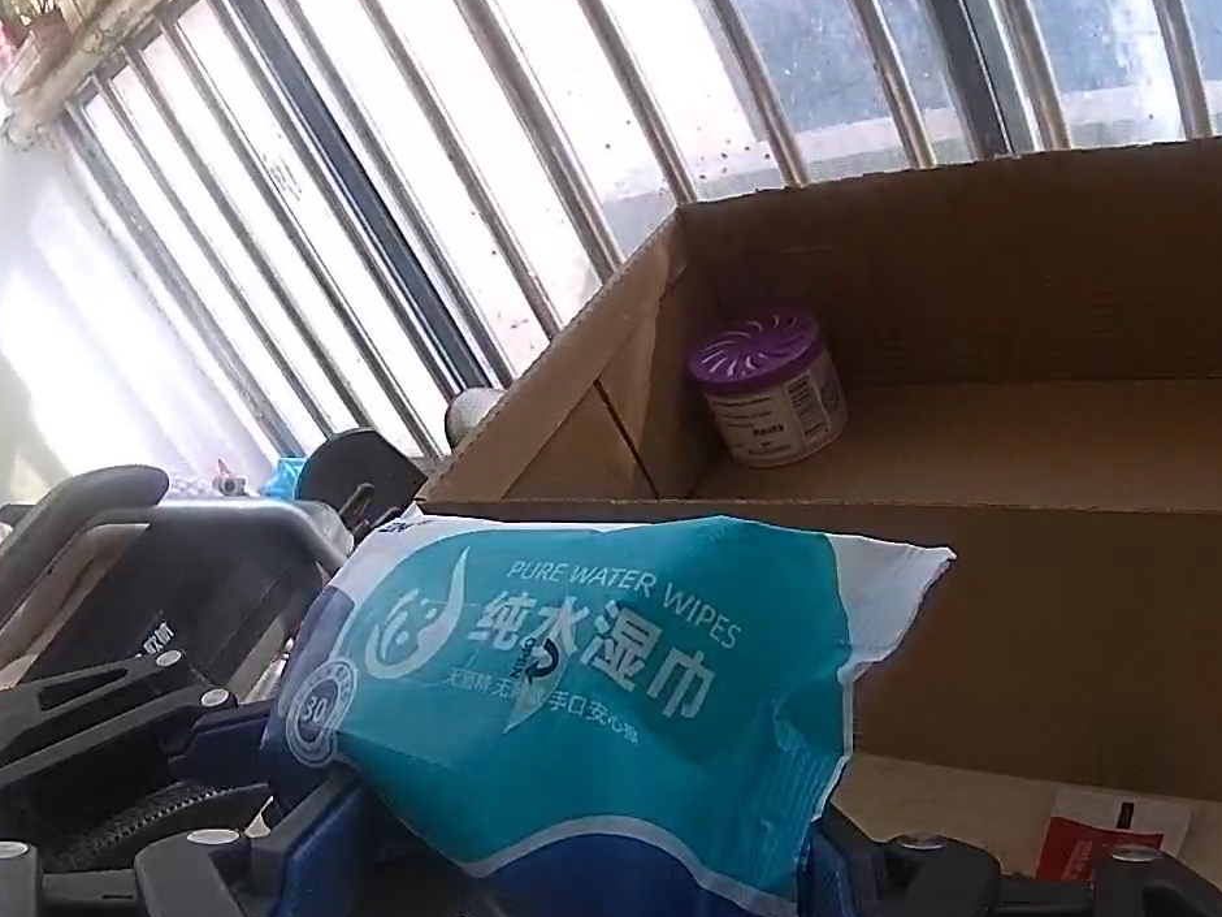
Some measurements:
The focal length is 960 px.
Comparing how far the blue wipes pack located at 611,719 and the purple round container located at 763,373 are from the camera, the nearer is the blue wipes pack.
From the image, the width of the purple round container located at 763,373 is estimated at 6.2 cm.
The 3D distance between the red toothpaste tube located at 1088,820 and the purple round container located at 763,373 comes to 25.3 cm.
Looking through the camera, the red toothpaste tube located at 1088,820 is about 24.9 cm away.
